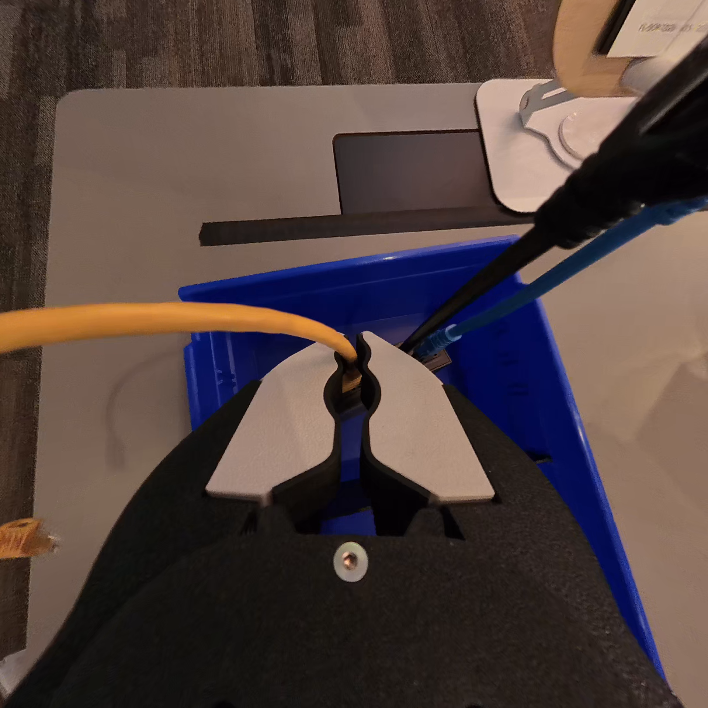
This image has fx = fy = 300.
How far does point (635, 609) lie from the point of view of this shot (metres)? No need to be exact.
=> 0.16 metres
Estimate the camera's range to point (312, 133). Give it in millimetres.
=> 312 millimetres
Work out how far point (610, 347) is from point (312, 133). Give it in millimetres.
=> 374 millimetres
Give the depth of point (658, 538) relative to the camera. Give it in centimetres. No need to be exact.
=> 26 centimetres
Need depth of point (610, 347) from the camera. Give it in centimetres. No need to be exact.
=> 29 centimetres
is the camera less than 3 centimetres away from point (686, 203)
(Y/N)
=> N
